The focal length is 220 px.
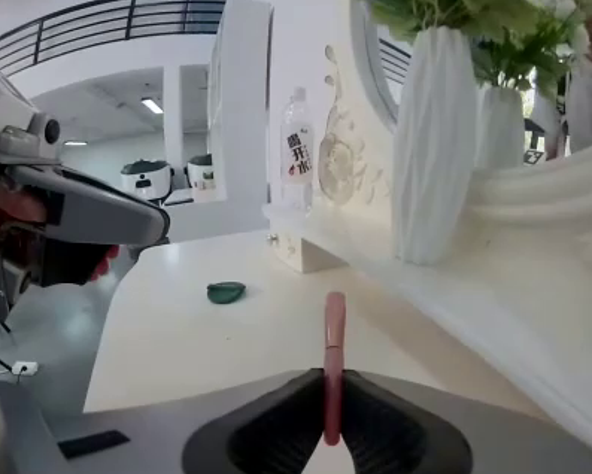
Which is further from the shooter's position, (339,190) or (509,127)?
(339,190)

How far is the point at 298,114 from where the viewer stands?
1.280ft

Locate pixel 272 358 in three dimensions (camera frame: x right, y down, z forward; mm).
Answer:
(-27, 120, 207)

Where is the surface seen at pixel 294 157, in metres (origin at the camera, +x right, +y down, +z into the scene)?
(-0.005, -0.144, 0.402)

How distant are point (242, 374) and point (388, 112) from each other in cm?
37.9

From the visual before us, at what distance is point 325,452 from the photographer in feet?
0.380

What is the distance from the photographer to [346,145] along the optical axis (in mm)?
382

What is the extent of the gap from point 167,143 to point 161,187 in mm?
862

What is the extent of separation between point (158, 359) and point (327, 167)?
1.313 ft

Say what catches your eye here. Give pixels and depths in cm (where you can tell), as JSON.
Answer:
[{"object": "thin pink makeup stick", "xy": [333, 359]}, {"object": "dark green round compact", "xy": [227, 294], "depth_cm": 31.2}]

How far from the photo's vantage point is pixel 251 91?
1136mm

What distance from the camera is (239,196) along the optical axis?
4.225 feet

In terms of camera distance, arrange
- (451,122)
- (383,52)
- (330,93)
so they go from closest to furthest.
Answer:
(451,122) → (383,52) → (330,93)

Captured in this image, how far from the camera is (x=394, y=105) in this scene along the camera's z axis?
0.301 metres

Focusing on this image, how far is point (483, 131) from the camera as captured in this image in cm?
21.2

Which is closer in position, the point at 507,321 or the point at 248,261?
the point at 507,321

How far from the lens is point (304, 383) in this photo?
8.8 centimetres

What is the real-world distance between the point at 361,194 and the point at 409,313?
21.3 cm
